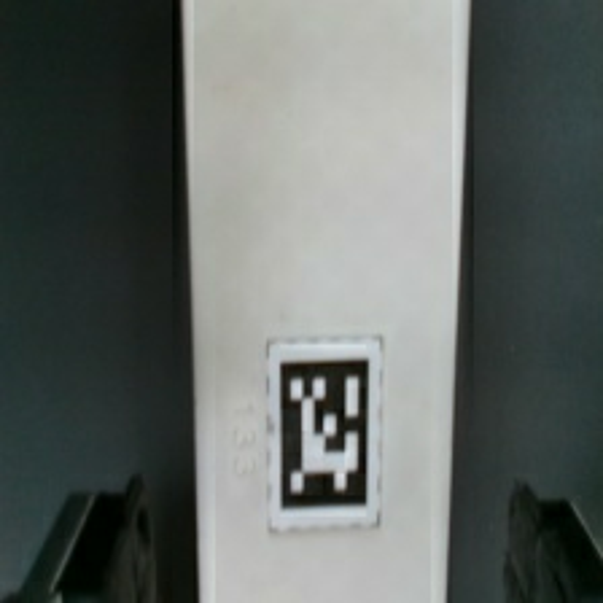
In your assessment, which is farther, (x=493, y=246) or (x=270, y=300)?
(x=493, y=246)

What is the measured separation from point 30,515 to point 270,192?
3.87 inches

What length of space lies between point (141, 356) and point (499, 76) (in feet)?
0.37

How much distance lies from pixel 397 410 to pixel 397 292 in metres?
0.02

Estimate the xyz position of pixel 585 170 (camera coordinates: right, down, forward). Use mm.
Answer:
(81, -20, 123)

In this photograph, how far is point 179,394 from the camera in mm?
127

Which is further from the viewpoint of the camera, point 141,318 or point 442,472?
point 141,318

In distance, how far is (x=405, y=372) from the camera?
9.7cm

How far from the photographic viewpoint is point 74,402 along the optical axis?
0.13 meters

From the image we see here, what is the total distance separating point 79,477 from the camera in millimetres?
128

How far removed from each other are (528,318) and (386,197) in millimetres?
62

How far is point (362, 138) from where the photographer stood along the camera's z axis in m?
0.09

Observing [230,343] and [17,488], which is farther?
[17,488]

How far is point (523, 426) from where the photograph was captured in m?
0.13

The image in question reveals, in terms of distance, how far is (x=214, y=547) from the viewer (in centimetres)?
10.0

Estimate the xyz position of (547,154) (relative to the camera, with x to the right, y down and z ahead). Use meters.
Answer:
(0.069, -0.023, 0.122)

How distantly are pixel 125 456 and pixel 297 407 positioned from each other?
2.45 inches

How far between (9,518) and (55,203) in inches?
2.25

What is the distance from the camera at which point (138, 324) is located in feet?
0.41

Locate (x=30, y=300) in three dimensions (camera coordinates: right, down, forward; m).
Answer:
(-0.078, 0.001, 0.122)

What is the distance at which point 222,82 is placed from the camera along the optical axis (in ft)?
0.29
